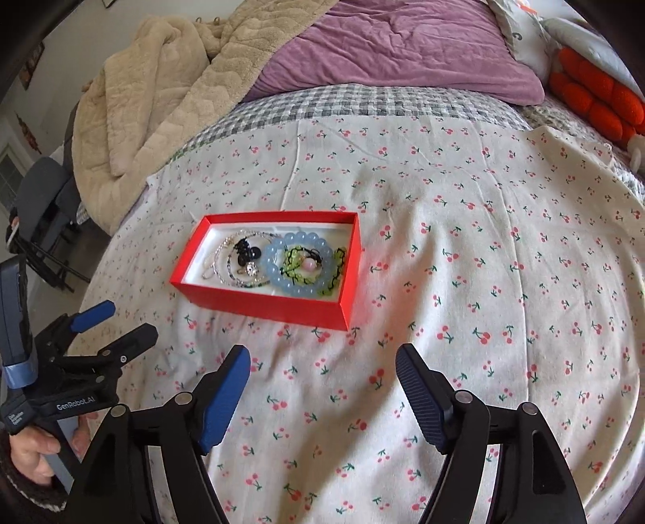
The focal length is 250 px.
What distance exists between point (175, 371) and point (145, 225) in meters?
0.34

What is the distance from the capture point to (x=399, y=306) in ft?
0.70

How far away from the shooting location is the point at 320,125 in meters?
0.33

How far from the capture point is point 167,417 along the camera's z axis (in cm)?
6.1

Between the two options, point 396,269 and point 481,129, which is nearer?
point 396,269

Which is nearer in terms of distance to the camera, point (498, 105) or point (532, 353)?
point (532, 353)

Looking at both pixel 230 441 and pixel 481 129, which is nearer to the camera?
pixel 230 441

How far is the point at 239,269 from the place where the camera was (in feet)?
0.77

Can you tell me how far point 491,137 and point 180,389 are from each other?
53.1 cm

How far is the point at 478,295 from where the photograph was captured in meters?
0.20

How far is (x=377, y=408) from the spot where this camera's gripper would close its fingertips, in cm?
7.8

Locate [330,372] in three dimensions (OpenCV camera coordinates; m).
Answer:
(0.006, 0.075, 0.201)

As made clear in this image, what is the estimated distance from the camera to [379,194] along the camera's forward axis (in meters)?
0.28

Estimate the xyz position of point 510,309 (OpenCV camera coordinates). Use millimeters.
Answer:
(176, 24, 184)

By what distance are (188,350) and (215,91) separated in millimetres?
624

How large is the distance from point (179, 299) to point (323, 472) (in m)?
0.25

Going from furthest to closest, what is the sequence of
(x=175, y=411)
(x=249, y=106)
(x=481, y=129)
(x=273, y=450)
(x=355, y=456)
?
(x=249, y=106) → (x=481, y=129) → (x=273, y=450) → (x=355, y=456) → (x=175, y=411)

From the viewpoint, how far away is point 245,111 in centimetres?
43.8

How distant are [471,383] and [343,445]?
0.376 feet

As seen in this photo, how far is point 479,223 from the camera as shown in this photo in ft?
0.76

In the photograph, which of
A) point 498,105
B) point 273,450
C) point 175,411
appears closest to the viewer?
point 175,411

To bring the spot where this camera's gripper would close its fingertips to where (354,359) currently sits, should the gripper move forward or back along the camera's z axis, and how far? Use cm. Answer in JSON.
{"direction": "forward", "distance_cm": 7.1}

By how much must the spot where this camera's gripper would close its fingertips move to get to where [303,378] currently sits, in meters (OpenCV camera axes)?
(-0.018, 0.046, 0.076)

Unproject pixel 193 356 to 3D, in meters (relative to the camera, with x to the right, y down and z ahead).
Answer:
(-0.143, 0.079, 0.238)

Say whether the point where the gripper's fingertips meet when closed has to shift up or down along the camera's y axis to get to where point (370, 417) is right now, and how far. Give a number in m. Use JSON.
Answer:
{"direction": "down", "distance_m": 0.063}

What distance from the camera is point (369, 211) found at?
0.902ft

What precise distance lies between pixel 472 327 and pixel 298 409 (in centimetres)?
16.8
